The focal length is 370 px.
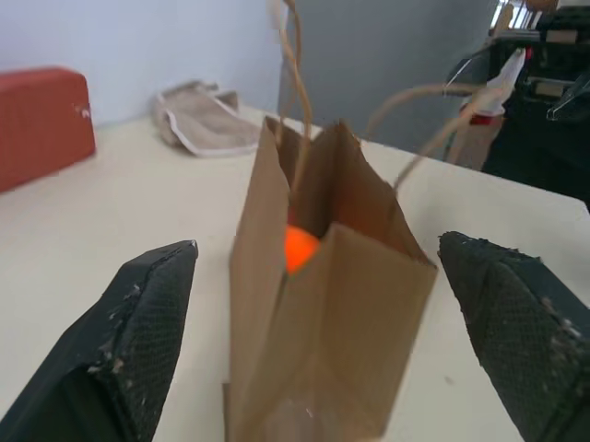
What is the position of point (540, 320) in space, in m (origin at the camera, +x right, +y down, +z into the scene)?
(0.044, 0.018, 0.064)

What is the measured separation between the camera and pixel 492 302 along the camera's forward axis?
0.252 feet

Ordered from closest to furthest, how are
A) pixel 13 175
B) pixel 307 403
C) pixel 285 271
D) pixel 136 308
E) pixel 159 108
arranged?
pixel 136 308 < pixel 285 271 < pixel 307 403 < pixel 13 175 < pixel 159 108

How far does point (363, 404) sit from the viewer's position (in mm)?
233

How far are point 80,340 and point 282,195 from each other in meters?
0.130

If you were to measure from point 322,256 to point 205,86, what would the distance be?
626 mm

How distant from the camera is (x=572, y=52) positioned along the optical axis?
0.760 ft

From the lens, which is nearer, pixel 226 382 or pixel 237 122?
pixel 226 382

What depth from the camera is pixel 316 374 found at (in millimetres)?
247

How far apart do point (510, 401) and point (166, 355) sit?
7.1 centimetres

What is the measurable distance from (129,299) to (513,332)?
2.91 inches

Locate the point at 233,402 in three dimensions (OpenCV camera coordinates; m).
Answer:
(-0.038, 0.112, 0.224)

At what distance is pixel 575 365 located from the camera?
0.187ft

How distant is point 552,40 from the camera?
0.776ft

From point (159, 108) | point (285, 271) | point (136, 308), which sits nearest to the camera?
point (136, 308)

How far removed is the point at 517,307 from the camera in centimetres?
6.9

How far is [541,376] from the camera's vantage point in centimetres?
6.3

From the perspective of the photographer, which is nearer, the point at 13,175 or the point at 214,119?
the point at 13,175

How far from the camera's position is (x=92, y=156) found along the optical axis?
1.675 ft

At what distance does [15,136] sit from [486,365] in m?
0.502

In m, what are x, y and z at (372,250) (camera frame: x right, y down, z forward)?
(0.038, 0.014, 0.175)

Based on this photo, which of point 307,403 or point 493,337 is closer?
point 493,337

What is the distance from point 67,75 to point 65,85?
1.5 centimetres
